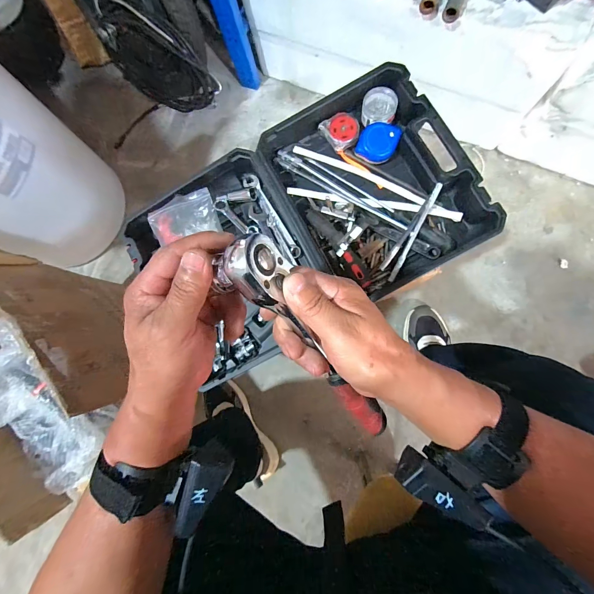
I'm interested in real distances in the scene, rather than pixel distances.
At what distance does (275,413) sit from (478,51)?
870 mm

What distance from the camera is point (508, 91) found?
23.61 inches

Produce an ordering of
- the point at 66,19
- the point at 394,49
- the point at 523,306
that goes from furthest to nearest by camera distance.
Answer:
the point at 66,19
the point at 523,306
the point at 394,49

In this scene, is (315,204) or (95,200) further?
(95,200)

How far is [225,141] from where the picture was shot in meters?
0.860

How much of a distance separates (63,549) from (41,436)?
401 millimetres

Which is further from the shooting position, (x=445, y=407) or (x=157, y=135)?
(x=157, y=135)

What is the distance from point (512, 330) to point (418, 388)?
25.56 inches

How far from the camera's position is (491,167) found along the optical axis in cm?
75.7

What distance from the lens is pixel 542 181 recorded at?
73.2 cm

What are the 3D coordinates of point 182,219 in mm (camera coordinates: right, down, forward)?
(-202, -138, 527)

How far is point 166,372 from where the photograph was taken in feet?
0.676

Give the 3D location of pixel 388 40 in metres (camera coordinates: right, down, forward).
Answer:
(0.193, -0.539, 0.617)

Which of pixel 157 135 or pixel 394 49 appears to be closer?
pixel 394 49

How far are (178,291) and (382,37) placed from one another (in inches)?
28.77

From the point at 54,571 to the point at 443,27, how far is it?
34.71 inches

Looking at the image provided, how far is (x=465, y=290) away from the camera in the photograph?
716 mm

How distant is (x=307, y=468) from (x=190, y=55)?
103.6 cm

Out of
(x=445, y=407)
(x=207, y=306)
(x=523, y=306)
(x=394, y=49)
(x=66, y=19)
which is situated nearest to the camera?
(x=445, y=407)

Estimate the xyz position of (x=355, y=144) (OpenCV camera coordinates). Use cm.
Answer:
(10.4, -27.4, 52.8)

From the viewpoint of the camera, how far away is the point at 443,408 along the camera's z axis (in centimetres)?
20.6

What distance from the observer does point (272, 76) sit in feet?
2.790

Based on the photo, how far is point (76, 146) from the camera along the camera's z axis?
750mm
